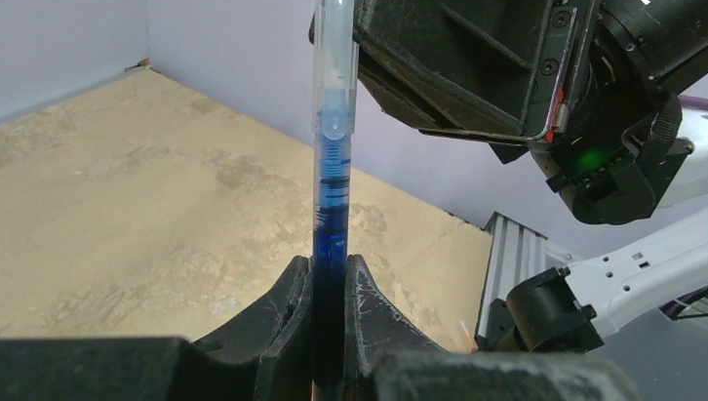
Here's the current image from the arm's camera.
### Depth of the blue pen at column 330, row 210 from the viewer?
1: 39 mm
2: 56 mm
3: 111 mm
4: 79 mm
3

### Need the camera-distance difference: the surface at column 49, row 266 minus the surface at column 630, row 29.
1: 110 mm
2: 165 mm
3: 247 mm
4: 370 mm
3

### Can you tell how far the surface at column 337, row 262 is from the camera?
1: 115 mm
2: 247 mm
1

